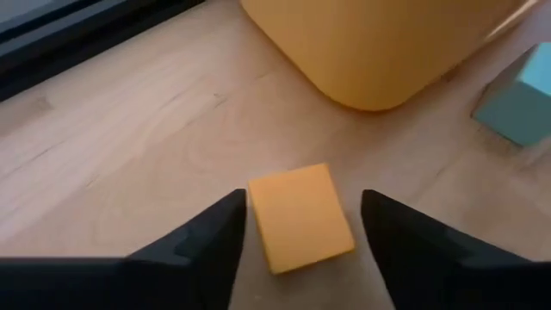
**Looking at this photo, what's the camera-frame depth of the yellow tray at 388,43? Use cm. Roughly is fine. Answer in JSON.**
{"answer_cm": 9}

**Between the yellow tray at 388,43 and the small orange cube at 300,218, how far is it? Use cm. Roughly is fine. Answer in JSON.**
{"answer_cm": 6}

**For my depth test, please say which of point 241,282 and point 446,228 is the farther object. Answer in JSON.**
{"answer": "point 241,282"}

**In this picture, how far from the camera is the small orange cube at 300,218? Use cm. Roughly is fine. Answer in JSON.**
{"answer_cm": 9}

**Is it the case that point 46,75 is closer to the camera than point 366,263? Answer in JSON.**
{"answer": false}

